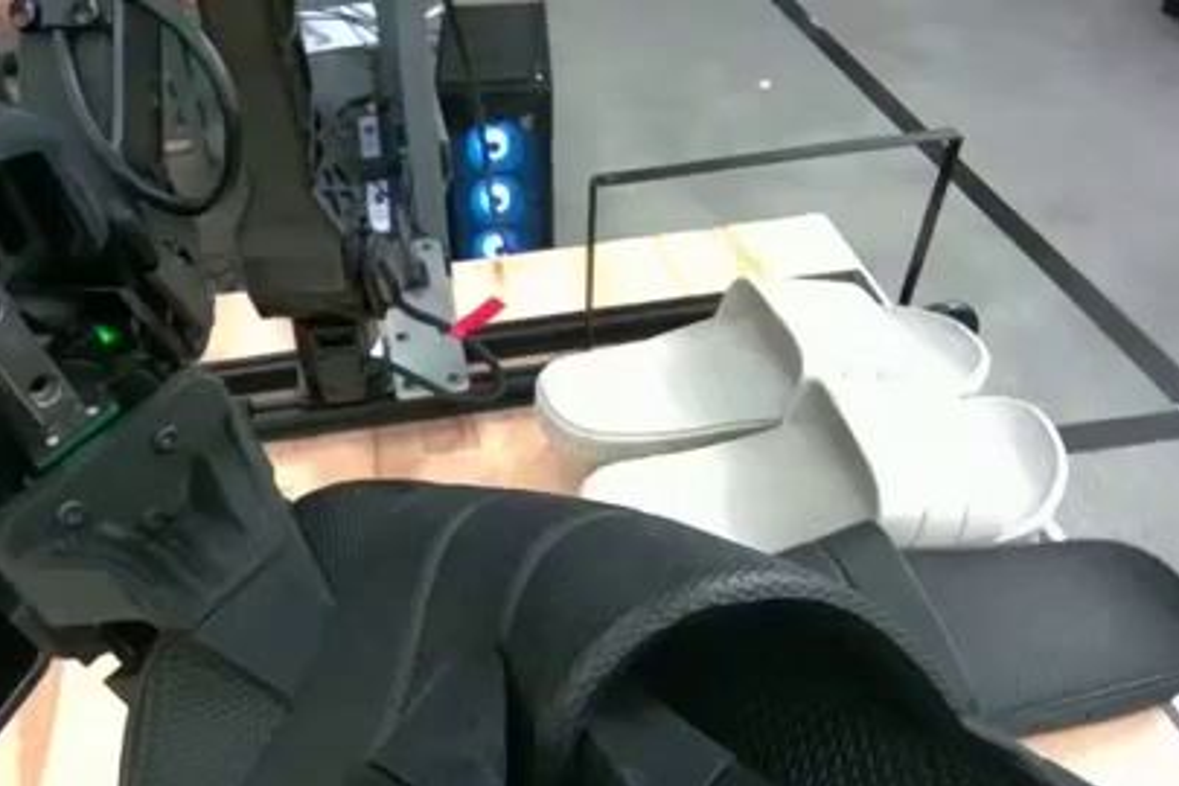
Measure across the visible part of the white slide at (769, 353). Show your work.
Physical size ≈ 25.1 cm
Edge pixels: (538, 398), (949, 319)
Apparent size = sqrt((949 - 538)^2 + (398 - 319)^2) = 419 px
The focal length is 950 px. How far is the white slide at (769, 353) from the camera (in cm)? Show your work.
Distance from the camera = focal length * physical size / apparent size = 950 * 25.1 / 419 = 56.9 cm
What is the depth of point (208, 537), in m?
0.193
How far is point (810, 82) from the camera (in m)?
2.907
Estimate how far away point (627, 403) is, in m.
0.534
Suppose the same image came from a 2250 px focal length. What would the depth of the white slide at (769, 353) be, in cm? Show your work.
Distance from the camera = focal length * physical size / apparent size = 2250 * 25.1 / 419 = 134.8 cm
